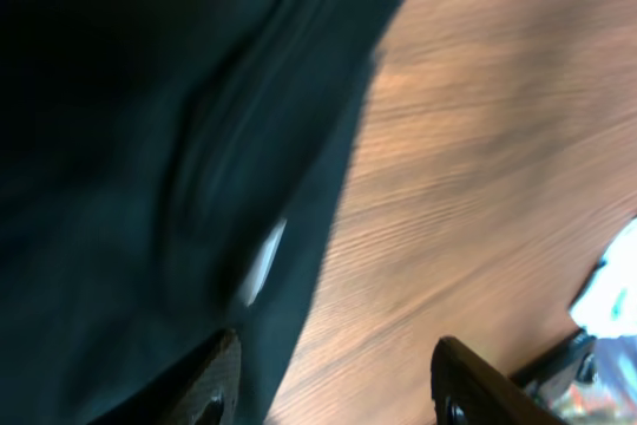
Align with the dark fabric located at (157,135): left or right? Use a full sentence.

The dark fabric located at (157,135) lies to the gripper's left.

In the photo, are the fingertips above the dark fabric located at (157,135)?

No.

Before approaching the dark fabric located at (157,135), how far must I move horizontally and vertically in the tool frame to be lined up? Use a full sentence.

Aligning the claw with the dark fabric located at (157,135) in the end effector's frame takes 6.7cm left and 3.6cm up.

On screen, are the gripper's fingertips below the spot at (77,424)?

No.

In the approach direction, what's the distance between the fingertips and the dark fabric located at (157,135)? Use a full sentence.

Depth-wise, along the approach, the dark fabric located at (157,135) lies in front of the fingers by 7.0cm.

